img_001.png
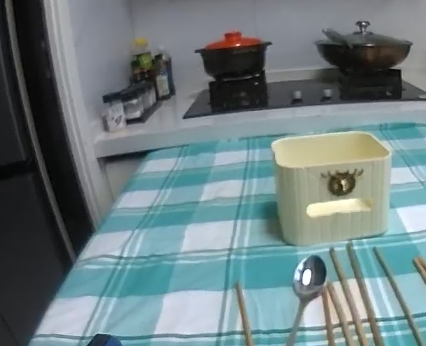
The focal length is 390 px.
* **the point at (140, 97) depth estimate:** 1.195 m
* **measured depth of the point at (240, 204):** 0.700 m
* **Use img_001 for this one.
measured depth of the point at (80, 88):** 1.021 m
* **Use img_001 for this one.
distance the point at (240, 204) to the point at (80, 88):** 0.596 m
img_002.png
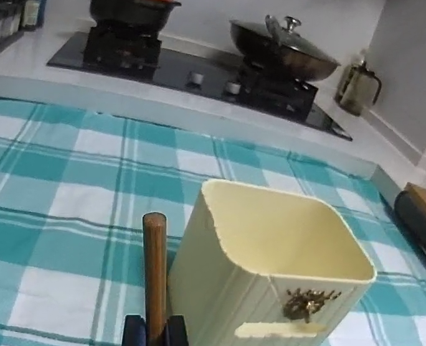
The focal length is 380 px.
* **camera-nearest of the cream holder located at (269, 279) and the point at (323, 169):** the cream holder located at (269, 279)
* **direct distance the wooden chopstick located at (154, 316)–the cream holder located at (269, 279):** 0.176 m
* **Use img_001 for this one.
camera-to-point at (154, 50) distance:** 1.518 m
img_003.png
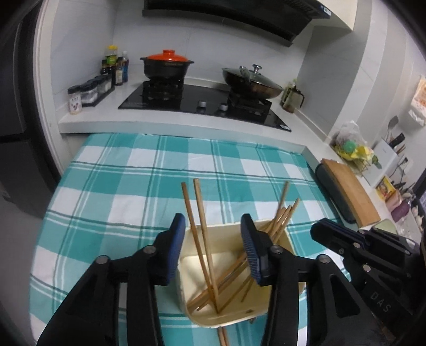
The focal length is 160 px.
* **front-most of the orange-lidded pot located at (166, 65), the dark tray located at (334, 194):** the dark tray
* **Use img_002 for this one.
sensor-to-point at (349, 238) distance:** 0.372 m
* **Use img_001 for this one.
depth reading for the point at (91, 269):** 0.580 m
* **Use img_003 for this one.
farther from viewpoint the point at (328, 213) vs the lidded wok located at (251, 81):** the lidded wok located at (251, 81)
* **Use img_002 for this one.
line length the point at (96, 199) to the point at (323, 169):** 0.530 m
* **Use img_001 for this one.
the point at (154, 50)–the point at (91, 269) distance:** 1.131 m
